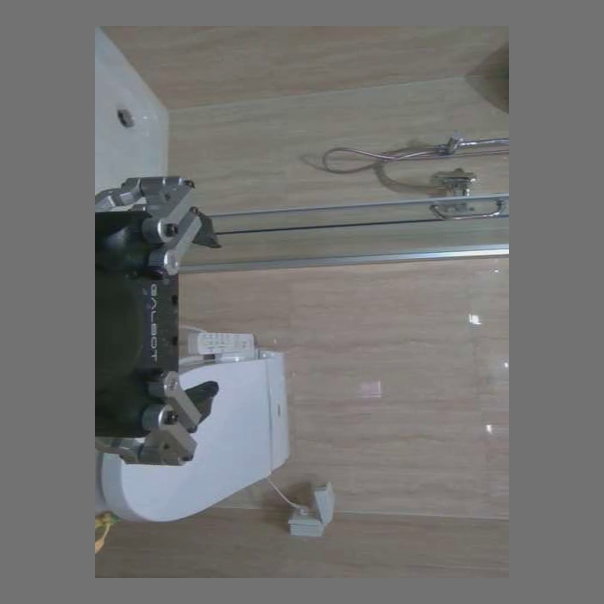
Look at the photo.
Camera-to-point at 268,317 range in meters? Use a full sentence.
Measured from the camera, the point at 268,317 is 1.29m away.
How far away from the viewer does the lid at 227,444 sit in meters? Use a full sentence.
The lid at 227,444 appears at a camera distance of 0.79m.
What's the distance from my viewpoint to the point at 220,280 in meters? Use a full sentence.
In this image, the depth of the point at 220,280 is roughly 1.32m.
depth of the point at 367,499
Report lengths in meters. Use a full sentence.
Seen from the camera, the point at 367,499 lies at a depth of 1.17m.
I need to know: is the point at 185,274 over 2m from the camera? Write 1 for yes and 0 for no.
0
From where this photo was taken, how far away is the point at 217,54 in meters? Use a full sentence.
Measured from the camera, the point at 217,54 is 1.18m away.
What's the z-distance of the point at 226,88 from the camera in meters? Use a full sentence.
Seen from the camera, the point at 226,88 lies at a depth of 1.34m.
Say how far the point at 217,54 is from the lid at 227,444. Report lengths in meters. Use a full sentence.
The vector from the point at 217,54 to the lid at 227,444 has a length of 1.51m.
